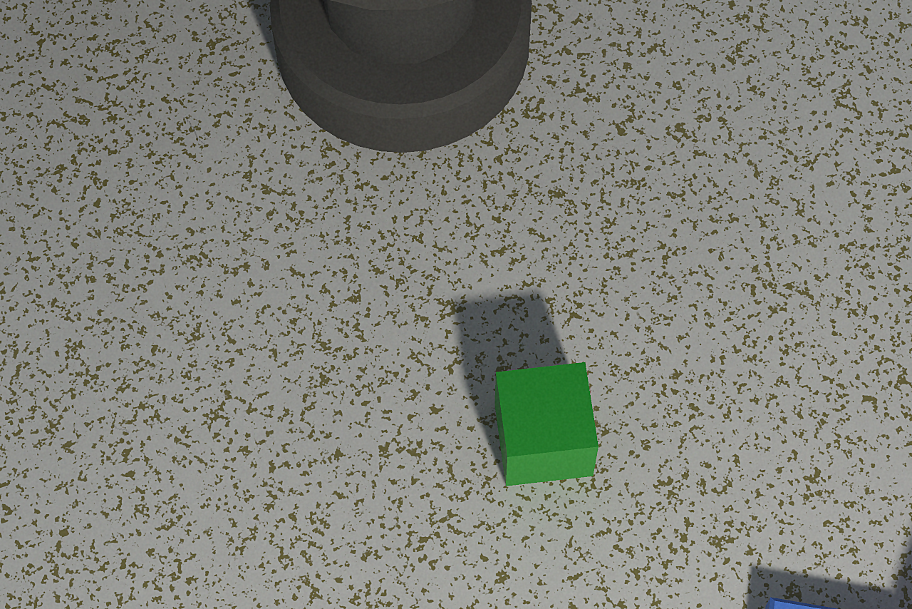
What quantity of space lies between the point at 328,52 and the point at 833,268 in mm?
211

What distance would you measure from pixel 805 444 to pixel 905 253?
89 millimetres

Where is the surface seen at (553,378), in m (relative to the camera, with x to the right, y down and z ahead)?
(0.035, 0.026, 0.691)

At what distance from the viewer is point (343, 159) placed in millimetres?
763

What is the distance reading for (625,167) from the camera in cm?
76.1

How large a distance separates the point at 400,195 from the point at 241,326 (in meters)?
0.08

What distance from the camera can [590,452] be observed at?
68.5 centimetres

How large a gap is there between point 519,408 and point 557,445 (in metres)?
0.02

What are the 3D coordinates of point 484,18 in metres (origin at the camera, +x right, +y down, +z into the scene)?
(0.011, -0.110, 0.748)

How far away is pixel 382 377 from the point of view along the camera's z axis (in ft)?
2.38

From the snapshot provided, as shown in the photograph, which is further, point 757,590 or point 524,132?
point 524,132

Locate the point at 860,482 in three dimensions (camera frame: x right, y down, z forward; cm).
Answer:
(14.8, 6.5, 70.8)

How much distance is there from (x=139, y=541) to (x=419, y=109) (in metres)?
0.19

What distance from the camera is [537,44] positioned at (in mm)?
784

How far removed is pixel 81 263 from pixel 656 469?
23.3 cm

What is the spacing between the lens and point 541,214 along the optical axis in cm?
75.3

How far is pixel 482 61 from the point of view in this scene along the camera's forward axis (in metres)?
0.74

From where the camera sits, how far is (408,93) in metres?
0.73

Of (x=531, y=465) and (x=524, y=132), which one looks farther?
(x=524, y=132)

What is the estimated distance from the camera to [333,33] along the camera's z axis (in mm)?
746
